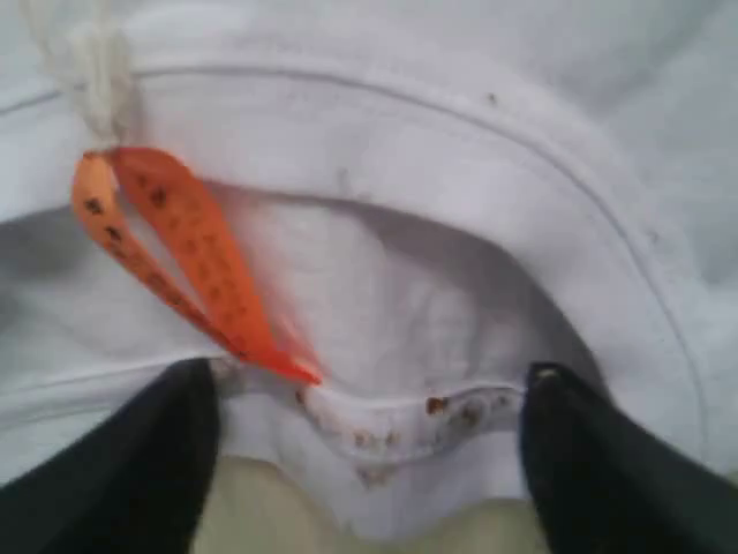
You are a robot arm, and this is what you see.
**Question:** What's the range from the camera to the spot at pixel (735,121)? Answer in m. Round it. Digits only.
**Answer:** 0.09

**Question:** How far away does the spot at pixel (498,345) sit from the point where this was shot? Answer in m. Round it. Digits only.
**Answer:** 0.11

**Question:** At what distance from the camera does the spot at pixel (35,283) appear? Answer in m. Round it. Digits only.
**Answer:** 0.09

**Question:** Is the camera more than 0.05 meters away from the spot at pixel (609,431)? Answer yes or no.
**Answer:** Yes

**Question:** From where this photo was taken, how far away is the spot at pixel (245,150)? Answer in m. Round it. Digits only.
**Answer:** 0.08

**Question:** Let me know the depth of the spot at pixel (503,17). Answer in m. Round it. Digits only.
**Answer:** 0.08

**Question:** Give the depth of the spot at pixel (242,432) relative to the camera. Answer in m. Round it. Digits only.
**Answer:** 0.11

